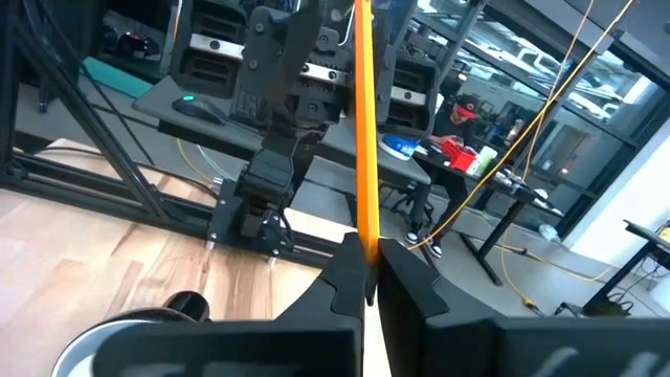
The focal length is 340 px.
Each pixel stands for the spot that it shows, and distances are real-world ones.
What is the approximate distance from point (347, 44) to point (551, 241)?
5496 millimetres

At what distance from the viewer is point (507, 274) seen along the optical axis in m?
3.233

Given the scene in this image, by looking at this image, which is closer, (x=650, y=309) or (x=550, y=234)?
(x=650, y=309)

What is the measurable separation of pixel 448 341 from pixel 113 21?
403.0 cm

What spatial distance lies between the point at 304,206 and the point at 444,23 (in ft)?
7.767

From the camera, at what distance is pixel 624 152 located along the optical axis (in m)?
4.414

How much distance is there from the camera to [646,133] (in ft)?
14.012

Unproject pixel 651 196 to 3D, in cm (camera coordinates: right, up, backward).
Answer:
(395.8, -10.2, -428.7)

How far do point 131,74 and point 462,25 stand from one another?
10.522ft

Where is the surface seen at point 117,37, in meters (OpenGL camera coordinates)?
(-2.074, 1.401, -3.113)

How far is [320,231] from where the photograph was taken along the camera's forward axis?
0.730 meters

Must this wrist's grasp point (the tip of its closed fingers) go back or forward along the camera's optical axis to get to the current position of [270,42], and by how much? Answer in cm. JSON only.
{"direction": "forward", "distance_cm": 9.9}

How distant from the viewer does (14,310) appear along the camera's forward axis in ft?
1.125

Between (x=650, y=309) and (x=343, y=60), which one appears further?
(x=650, y=309)

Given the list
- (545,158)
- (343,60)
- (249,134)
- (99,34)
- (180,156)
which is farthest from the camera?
(545,158)

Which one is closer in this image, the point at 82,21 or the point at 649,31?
the point at 82,21

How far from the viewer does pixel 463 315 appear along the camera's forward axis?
58 mm

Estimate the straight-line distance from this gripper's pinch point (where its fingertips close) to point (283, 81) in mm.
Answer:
139

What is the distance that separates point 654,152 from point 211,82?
5.645 meters

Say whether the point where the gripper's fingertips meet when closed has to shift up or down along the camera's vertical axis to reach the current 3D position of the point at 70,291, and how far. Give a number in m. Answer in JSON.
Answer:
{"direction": "down", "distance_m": 0.099}

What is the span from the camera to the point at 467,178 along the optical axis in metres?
2.475

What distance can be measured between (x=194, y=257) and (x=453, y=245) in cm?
312.9

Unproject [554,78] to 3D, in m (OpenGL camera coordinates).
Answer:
(2.400, 1.244, -3.792)

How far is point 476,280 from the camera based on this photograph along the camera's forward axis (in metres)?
2.912

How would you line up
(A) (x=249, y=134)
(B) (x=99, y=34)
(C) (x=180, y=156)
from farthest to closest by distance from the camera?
1. (B) (x=99, y=34)
2. (C) (x=180, y=156)
3. (A) (x=249, y=134)

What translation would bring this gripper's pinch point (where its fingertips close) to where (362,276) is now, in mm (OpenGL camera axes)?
(-6, -1, 35)

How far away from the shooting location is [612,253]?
4563 mm
